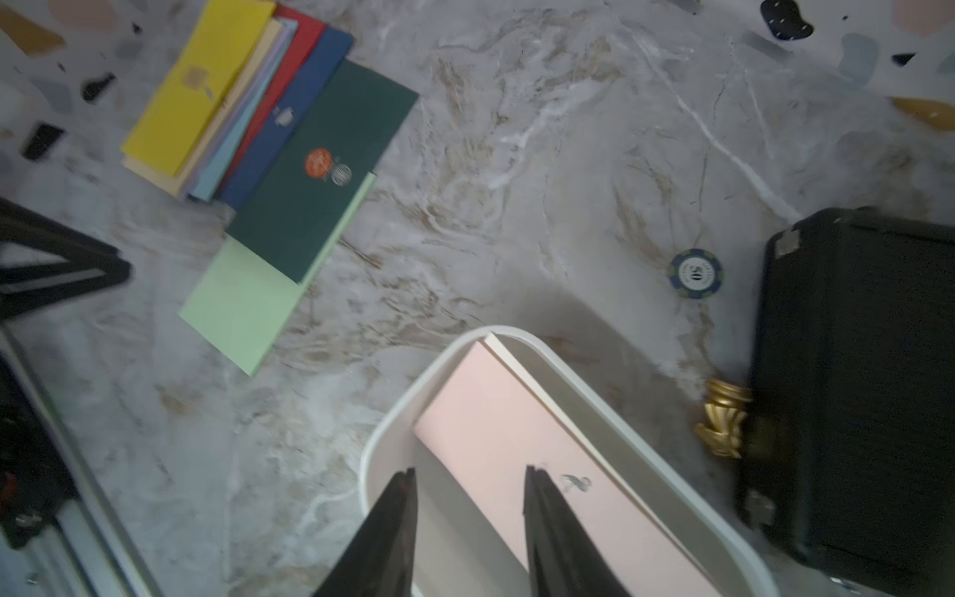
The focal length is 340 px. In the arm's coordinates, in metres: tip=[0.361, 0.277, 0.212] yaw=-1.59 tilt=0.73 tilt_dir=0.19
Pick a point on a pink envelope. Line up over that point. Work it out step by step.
Pink envelope: pixel (489, 430)
Spot straight below the gripper: (508, 431)
Offset right in the picture: about -0.013 m
Offset up in the picture: about 0.000 m
Picture right, in the arm's axes = (cos(yaw), sin(yaw)) = (cos(-1.59), sin(-1.59)) = (-0.019, -1.000)
Picture up, in the arm's axes = (-sin(yaw), cos(yaw)) = (1.000, -0.019)
Move = offset right * picture right + offset up * picture up = -0.013 * (-0.019, -1.000) + 0.000 * (1.000, -0.019) = (0.000, 0.013) m
Goal = tip + move = (0.361, 0.277) + (0.000, 0.013) = (0.361, 0.290) m
Distance to move = sqrt(0.000^2 + 0.013^2) = 0.013 m
Lined up to begin with (within 0.02 m)? 0.013 < 0.02, so yes
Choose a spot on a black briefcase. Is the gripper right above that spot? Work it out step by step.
Black briefcase: pixel (847, 465)
Spot straight below the gripper: (508, 431)
Offset right in the picture: about 0.190 m
Offset up in the picture: about -0.012 m
Picture right, in the arm's axes = (cos(yaw), sin(yaw)) = (cos(-1.59), sin(-1.59)) = (-0.019, -1.000)
Picture up, in the arm's axes = (-sin(yaw), cos(yaw)) = (1.000, -0.019)
Move = offset right * picture right + offset up * picture up = 0.190 * (-0.019, -1.000) + (-0.012) * (1.000, -0.019) = (-0.016, -0.190) m
Goal = tip + move = (0.361, 0.277) + (-0.016, -0.190) = (0.345, 0.087) m
Distance to move = sqrt((-0.016)^2 + (-0.190)^2) = 0.191 m
Lined up (within 0.02 m)? 0.191 >= 0.02, so no
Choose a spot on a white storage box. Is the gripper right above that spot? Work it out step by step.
White storage box: pixel (465, 564)
Spot straight below the gripper: (508, 431)
Offset right in the picture: about -0.041 m
Offset up in the picture: about -0.102 m
Picture right, in the arm's axes = (cos(yaw), sin(yaw)) = (cos(-1.59), sin(-1.59)) = (-0.019, -1.000)
Picture up, in the arm's axes = (-sin(yaw), cos(yaw)) = (1.000, -0.019)
Move = offset right * picture right + offset up * picture up = -0.041 * (-0.019, -1.000) + (-0.102) * (1.000, -0.019) = (-0.101, 0.043) m
Goal = tip + move = (0.361, 0.277) + (-0.101, 0.043) = (0.260, 0.320) m
Distance to move = sqrt((-0.101)^2 + 0.043^2) = 0.110 m
Lined up (within 0.02 m)? 0.110 >= 0.02, so no
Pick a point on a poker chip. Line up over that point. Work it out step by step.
Poker chip: pixel (694, 272)
Spot straight below the gripper: (508, 431)
Offset right in the picture: about 0.152 m
Offset up in the picture: about 0.114 m
Picture right, in the arm's axes = (cos(yaw), sin(yaw)) = (cos(-1.59), sin(-1.59)) = (-0.019, -1.000)
Picture up, in the arm's axes = (-sin(yaw), cos(yaw)) = (1.000, -0.019)
Move = offset right * picture right + offset up * picture up = 0.152 * (-0.019, -1.000) + 0.114 * (1.000, -0.019) = (0.111, -0.154) m
Goal = tip + move = (0.361, 0.277) + (0.111, -0.154) = (0.472, 0.123) m
Distance to move = sqrt(0.111^2 + (-0.154)^2) = 0.190 m
Lined up to begin with (within 0.02 m)? 0.190 >= 0.02, so no
